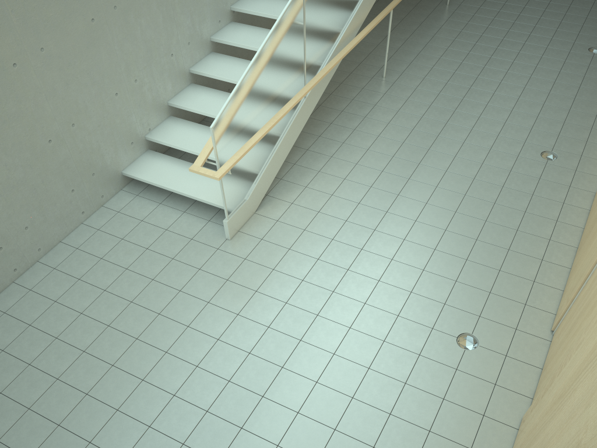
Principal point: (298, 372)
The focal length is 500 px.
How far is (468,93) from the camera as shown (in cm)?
658

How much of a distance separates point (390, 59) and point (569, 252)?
4.30m

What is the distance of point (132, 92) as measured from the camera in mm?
5197

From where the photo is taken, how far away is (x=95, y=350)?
4.30 metres

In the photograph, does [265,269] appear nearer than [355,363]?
No

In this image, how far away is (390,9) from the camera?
6116 millimetres

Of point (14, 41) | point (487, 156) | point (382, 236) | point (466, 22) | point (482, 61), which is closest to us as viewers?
point (14, 41)

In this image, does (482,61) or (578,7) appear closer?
(482,61)

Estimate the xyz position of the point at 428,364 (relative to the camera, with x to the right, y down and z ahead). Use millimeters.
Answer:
(1082, -67, 4133)

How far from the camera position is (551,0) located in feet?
26.8

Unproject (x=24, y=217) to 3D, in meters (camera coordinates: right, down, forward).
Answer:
(-2.57, -1.45, 4.64)

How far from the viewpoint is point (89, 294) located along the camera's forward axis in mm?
4677

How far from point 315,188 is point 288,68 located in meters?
1.18

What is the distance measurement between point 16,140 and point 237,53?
3498 mm

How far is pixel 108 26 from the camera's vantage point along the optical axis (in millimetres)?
4653

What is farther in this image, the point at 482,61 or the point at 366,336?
the point at 482,61

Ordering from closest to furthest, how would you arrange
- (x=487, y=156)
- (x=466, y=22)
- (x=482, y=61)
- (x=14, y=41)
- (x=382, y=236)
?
(x=14, y=41) → (x=382, y=236) → (x=487, y=156) → (x=482, y=61) → (x=466, y=22)

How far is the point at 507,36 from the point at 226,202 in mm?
5836

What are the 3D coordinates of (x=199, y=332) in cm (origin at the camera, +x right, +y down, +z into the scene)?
(-88, -35, 438)

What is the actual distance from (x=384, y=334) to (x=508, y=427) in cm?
125

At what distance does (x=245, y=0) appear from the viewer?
6100 millimetres

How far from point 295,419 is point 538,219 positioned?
11.2 ft

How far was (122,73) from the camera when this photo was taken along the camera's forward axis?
16.4 ft
